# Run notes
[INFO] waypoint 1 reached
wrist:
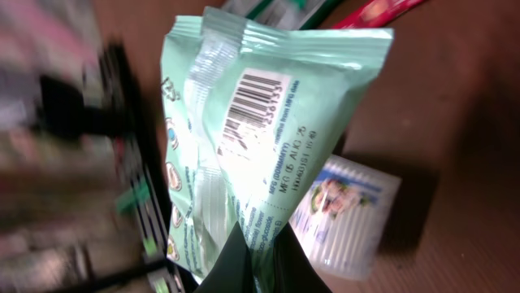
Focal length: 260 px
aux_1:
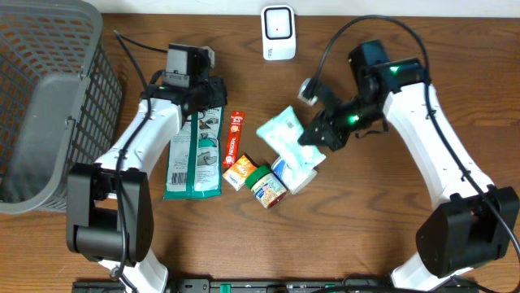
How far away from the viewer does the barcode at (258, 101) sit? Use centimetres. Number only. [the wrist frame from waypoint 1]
7.8
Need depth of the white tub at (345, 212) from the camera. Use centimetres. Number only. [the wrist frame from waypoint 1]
19.4
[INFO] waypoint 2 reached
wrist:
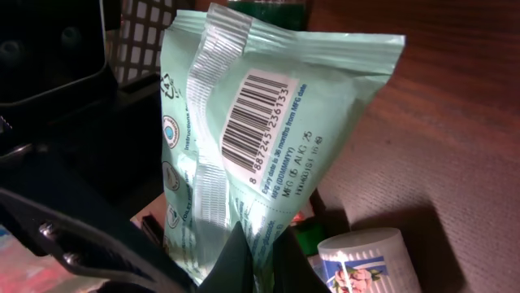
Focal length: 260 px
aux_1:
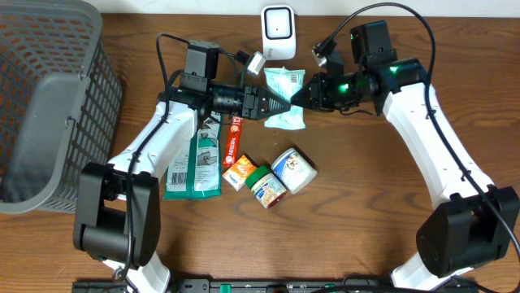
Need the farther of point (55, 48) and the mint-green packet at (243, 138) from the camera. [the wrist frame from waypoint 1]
point (55, 48)
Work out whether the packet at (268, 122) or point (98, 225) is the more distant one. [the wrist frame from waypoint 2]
point (98, 225)
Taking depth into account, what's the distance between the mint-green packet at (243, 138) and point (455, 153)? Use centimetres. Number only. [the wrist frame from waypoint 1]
21.8
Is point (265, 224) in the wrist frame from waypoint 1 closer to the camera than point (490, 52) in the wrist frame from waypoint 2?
yep
